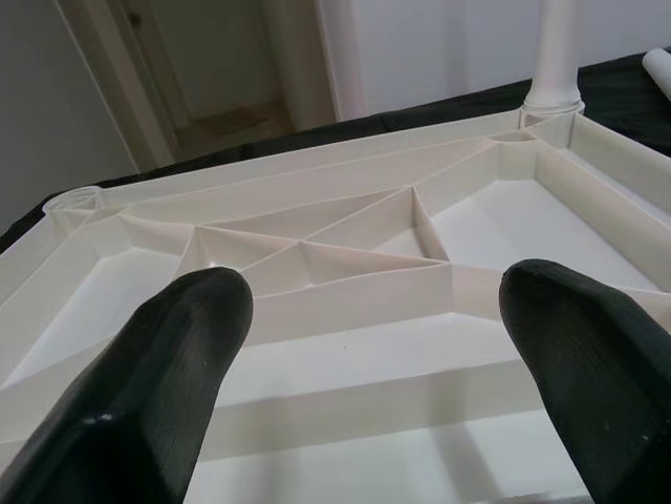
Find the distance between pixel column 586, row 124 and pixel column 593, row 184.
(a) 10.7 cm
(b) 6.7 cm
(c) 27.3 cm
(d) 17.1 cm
(a) 10.7 cm
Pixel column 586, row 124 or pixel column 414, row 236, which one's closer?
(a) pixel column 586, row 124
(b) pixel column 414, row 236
(b) pixel column 414, row 236
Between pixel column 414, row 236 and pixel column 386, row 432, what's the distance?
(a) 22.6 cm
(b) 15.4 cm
(b) 15.4 cm
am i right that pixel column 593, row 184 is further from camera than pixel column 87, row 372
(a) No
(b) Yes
(b) Yes
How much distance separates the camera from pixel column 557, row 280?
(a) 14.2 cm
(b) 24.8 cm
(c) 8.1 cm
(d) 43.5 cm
(c) 8.1 cm
